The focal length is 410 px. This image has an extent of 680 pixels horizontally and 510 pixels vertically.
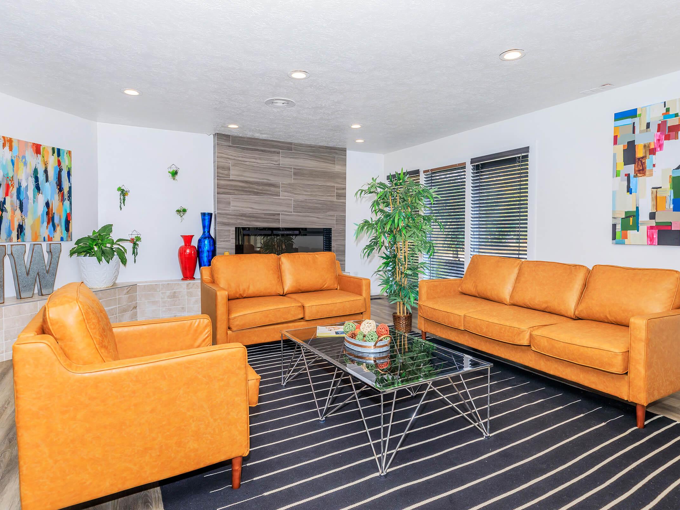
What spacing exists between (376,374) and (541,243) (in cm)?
307

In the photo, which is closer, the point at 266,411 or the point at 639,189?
the point at 266,411

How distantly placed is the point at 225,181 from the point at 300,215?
1.18 m

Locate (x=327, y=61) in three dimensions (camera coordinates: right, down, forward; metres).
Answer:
(-0.10, -1.50, 3.18)

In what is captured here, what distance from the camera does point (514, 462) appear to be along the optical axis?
79.6 inches

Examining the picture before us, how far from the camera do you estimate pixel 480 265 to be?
13.6 ft

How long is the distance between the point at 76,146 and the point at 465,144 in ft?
15.5

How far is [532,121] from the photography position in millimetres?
4468

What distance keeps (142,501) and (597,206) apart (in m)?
4.21

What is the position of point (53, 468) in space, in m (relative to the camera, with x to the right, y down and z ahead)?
(-1.05, 0.78, 1.55)

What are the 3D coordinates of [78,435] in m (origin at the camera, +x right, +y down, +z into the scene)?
(-0.97, 0.67, 1.57)

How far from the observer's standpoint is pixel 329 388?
2980mm

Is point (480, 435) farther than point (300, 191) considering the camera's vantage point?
No

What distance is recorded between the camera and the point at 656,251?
3.42 m

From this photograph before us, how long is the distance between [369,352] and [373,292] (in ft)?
15.1

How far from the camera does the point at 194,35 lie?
9.20 feet

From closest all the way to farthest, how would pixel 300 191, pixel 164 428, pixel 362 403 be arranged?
pixel 164 428 → pixel 362 403 → pixel 300 191

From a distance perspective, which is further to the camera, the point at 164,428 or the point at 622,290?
the point at 622,290

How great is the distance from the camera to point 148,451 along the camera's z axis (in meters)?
1.67

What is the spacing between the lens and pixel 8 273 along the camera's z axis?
414 centimetres

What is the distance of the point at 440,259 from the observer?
5880 mm

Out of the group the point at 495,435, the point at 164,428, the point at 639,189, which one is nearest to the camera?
the point at 164,428

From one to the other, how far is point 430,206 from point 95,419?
5.22 meters
